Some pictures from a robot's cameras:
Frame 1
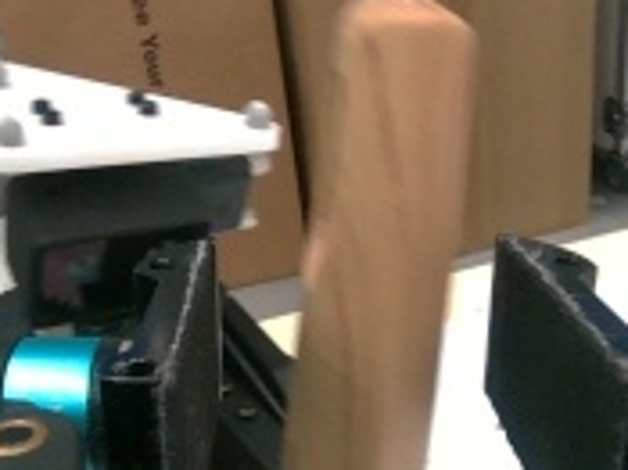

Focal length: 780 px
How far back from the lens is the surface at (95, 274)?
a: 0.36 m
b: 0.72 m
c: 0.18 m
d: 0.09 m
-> c
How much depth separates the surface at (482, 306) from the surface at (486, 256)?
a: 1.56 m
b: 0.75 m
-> a
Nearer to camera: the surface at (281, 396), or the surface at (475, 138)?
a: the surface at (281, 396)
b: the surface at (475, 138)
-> a
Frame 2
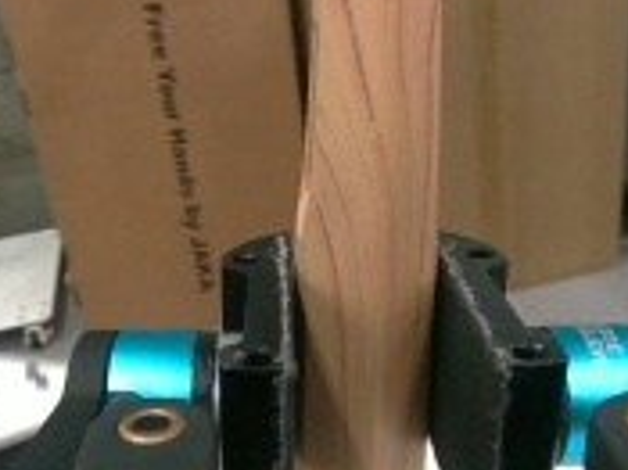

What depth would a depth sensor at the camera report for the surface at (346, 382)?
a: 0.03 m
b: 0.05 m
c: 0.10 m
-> c
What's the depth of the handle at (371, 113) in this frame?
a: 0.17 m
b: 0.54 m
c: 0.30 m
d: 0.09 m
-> d
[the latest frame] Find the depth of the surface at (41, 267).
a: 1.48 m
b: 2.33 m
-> b
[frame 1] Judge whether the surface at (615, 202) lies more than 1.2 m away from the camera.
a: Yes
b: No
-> a
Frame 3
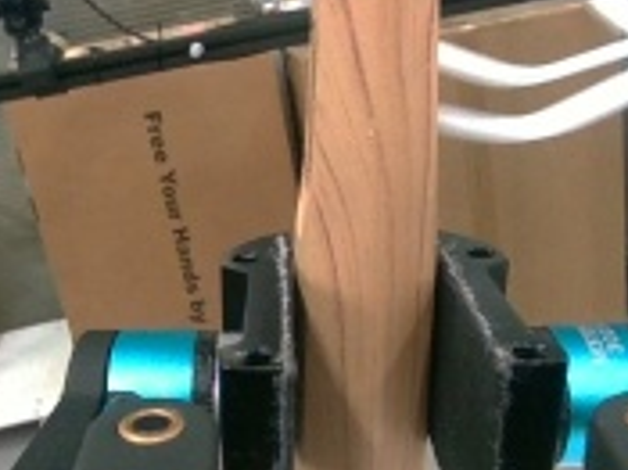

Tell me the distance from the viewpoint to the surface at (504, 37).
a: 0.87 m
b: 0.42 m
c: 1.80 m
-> c
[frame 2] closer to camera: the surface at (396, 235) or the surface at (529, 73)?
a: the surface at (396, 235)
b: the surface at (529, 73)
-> a
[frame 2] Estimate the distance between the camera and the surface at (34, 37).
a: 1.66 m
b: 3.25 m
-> a
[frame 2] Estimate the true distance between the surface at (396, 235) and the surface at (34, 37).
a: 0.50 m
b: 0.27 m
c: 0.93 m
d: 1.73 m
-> d
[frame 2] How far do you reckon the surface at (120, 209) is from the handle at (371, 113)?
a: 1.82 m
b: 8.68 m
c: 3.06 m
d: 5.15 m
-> a
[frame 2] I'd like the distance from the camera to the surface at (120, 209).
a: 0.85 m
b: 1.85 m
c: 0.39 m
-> b
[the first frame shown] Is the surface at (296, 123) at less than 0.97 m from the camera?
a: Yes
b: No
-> b
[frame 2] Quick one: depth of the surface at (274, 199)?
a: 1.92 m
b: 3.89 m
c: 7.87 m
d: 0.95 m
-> a
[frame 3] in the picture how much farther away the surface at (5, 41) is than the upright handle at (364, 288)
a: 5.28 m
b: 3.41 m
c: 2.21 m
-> c
